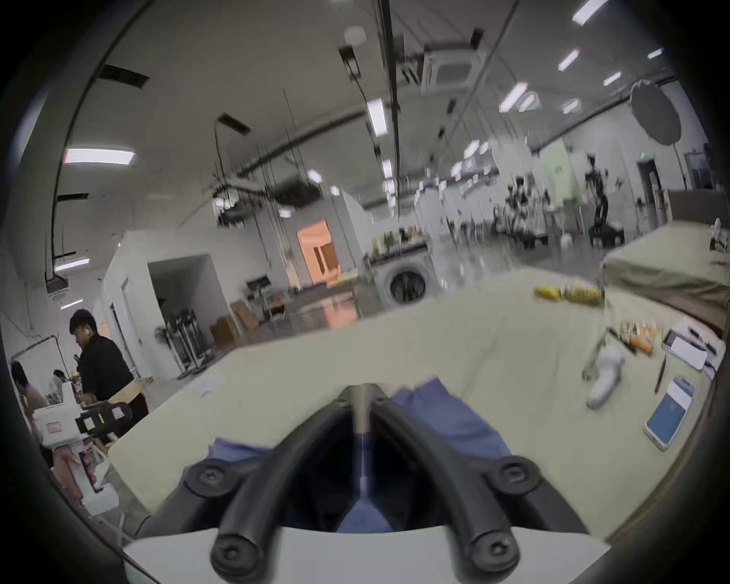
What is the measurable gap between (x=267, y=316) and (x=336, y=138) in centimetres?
658.2

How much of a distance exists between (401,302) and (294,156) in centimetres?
748.0

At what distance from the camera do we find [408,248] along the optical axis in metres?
2.026

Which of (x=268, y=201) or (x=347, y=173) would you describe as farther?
(x=347, y=173)

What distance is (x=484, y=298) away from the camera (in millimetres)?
858

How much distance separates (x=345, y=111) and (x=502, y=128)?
4986mm

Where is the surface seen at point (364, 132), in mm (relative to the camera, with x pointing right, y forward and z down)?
(-25, 6551, -5902)

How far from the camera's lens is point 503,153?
16.341ft

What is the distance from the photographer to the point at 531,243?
12.021ft

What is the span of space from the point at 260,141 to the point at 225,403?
23.293ft

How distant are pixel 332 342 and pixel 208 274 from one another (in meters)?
5.870

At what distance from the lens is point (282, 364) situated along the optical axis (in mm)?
938

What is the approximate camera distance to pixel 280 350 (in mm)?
1160

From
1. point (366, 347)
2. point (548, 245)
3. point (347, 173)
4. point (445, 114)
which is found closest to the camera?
point (366, 347)

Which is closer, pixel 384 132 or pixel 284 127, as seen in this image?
pixel 384 132

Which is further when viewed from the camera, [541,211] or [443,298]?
[541,211]

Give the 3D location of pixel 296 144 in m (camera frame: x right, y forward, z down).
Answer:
(-2.246, 5.735, -4.818)

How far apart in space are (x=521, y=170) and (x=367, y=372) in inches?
298.60

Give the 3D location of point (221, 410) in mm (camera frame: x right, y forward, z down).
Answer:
(-537, 612, 438)

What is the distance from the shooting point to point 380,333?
943 millimetres

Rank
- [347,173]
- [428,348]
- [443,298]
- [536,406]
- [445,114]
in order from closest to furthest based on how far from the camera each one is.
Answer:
[536,406]
[428,348]
[443,298]
[445,114]
[347,173]

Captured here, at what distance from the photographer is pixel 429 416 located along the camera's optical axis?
14.56 inches

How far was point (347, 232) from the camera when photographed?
7.052m
